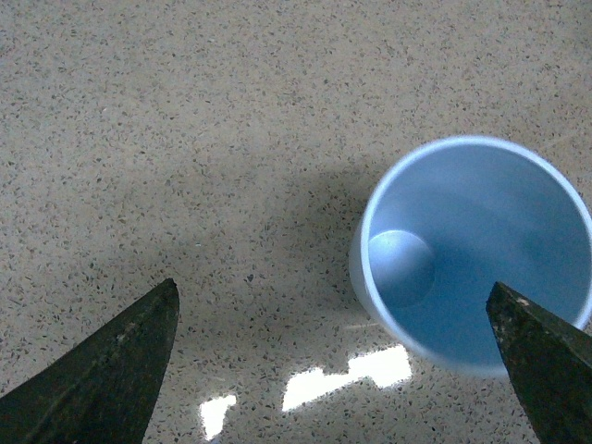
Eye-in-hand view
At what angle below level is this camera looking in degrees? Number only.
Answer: 75
